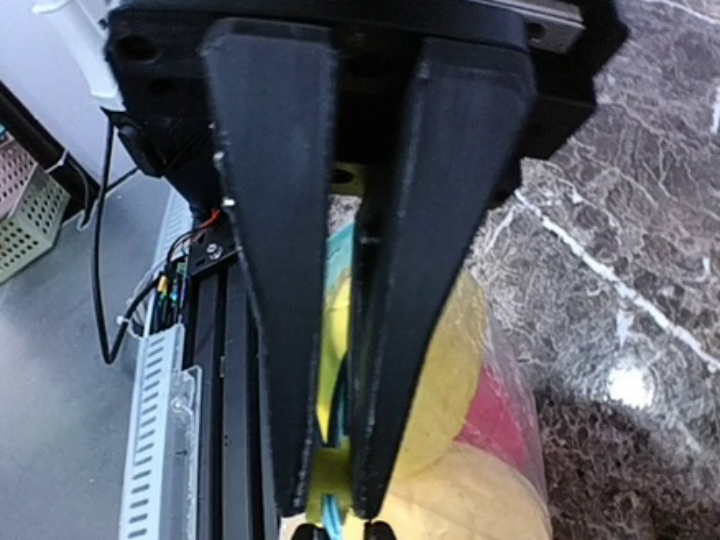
Prompt: Taking depth into account, what's the distance between the surface at <4, 398> and the surface at <586, 388> (inches)? Return JSON.
Response: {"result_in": 22.1}

Prompt: Which is closest to the camera between the surface at <301, 25> and the surface at <94, 360>? Return JSON.
Response: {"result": "surface at <301, 25>"}

Prompt: What's the camera depth reading for the surface at <586, 388> (inches)? Return JSON.
Response: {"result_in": 9.8}

Prompt: Is it the surface at <226, 447> or the surface at <25, 33> that's farther from the camera? Return JSON.
Response: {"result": "surface at <25, 33>"}

Prompt: Where along the depth axis is the surface at <367, 81>, counting from the camera (inches)? Return JSON.
Response: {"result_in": 3.7}

Prompt: Work out how far the surface at <4, 398> is from the camera's viewpoint. Give it in inches. Return JSON.
Response: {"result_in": 20.2}

